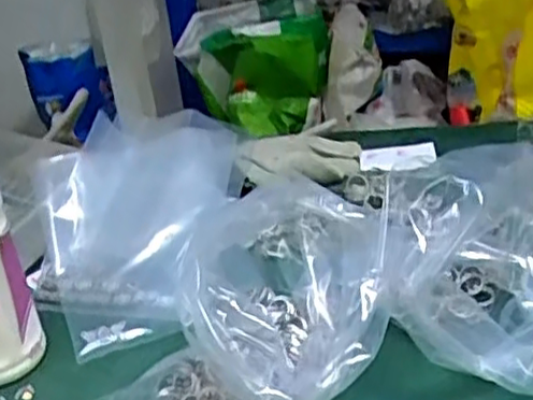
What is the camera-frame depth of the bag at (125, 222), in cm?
63.2
